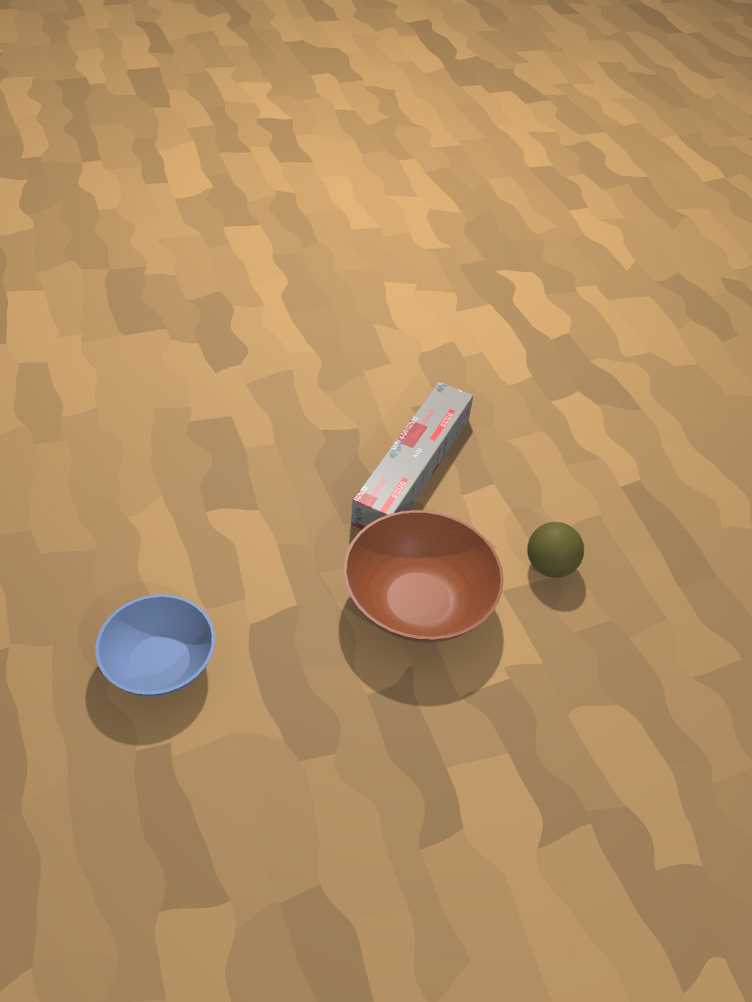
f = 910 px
[request] Along the viewing direction, how far away is the ball at (555, 549)? Give it in inches. Answer in a sentence.
[reply] The depth is 35.4 inches.
[request] From where this photo was taken, how far away is the bowl at (155, 645)? Give it in inches. Tell me briefly.
[reply] About 33.5 inches from the camera.
[request] The point at (581, 214) or the point at (408, 454), farther from camera? Answer in a sentence.
[reply] The point at (581, 214), it's more distant.
